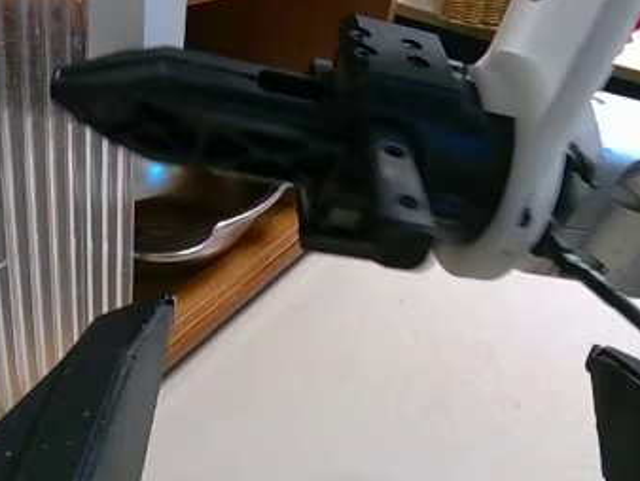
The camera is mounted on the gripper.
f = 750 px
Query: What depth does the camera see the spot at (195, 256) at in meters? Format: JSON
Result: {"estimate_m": 0.360}
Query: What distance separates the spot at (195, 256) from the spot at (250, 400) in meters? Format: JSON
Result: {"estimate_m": 0.075}
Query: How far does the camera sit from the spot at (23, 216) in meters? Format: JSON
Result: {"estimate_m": 0.202}
